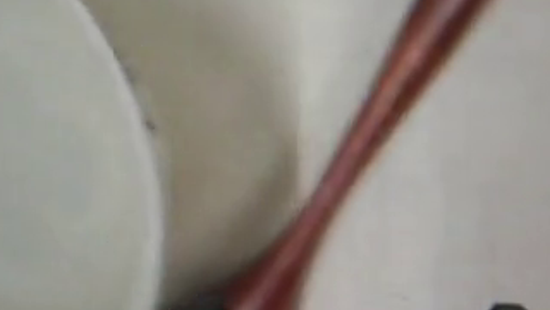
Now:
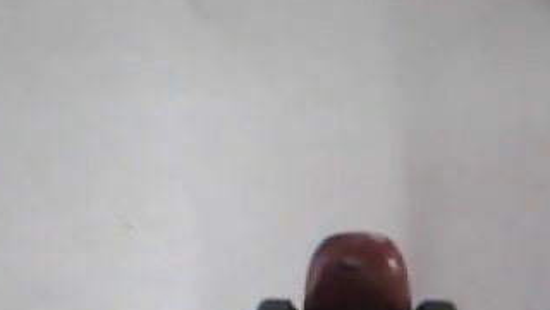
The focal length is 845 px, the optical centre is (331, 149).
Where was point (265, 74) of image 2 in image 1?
out of view
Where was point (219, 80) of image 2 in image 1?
out of view
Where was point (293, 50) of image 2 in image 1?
out of view
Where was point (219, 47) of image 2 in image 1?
out of view
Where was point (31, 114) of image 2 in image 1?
out of view
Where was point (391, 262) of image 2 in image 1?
moved
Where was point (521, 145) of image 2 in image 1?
out of view
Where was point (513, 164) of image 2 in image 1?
out of view
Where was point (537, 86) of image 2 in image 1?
out of view
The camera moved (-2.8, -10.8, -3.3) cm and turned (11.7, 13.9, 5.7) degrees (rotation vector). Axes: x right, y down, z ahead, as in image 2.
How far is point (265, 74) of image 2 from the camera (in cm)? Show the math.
Match in image 1: out of view, so can't triangulate
Estimated depth ≈ 23.9 cm
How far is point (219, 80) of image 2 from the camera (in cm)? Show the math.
Match in image 1: out of view, so can't triangulate
Estimated depth ≈ 24.0 cm
